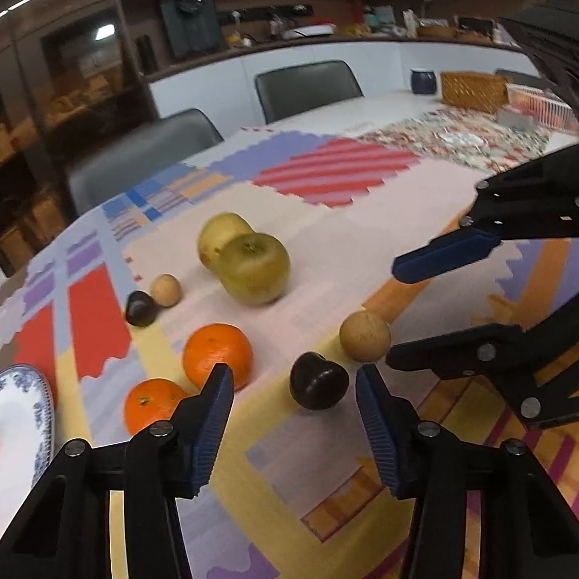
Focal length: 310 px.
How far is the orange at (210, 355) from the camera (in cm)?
17.0
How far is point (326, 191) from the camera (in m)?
0.329
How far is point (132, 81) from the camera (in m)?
0.834
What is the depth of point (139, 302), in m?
0.217
